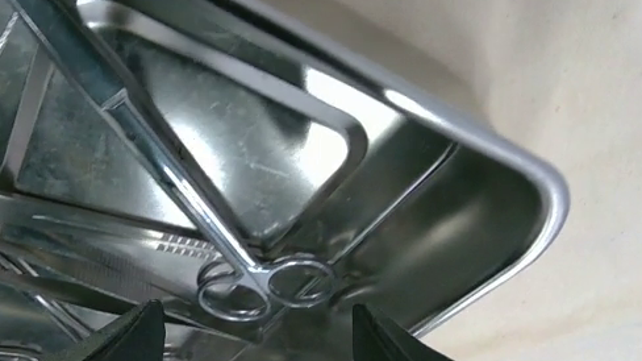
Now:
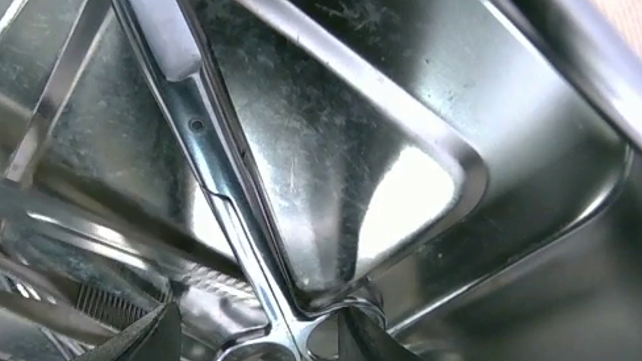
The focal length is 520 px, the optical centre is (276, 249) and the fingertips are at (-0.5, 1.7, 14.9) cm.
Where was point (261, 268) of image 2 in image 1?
[217, 230]
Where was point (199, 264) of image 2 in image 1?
[167, 233]
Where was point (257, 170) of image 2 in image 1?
[193, 159]
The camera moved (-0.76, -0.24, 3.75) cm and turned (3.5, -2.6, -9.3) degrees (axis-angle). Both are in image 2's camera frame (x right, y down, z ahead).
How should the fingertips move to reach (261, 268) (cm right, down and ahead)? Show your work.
In image 1: (217, 230)
Lens distortion: small
Without the rotation = (217, 230) rotated by (-3.5, 2.6, 9.3) degrees = (242, 254)
Parallax in x = 242 - 261 = -19 px
Pixels from centre = 242 - 276 = -34 px
Depth = (focal length × move right - pixels from centre × move ahead) / parallax = (520 × (-0.76) - (-34) × 3.75) / (-19) = (-395.2 - (-127.5)) / (-19) = -267.7 / (-19) = 14.1 cm
Right of the camera = (x - centre x) × depth / focal length = (261 - 276) × 14.1 / 520 = -0.4 cm
Down from the camera = (y - centre y) × depth / focal length = (268 - 249) × 14.1 / 520 = 0.5 cm
From the fingertips = (right, down, depth) - fingertips = (-0.4, 0.5, 14.1) - (-0.5, 1.7, 14.9) = (0.1, -1.2, -0.8) cm
Would closing now pinch that exact spot? maybe
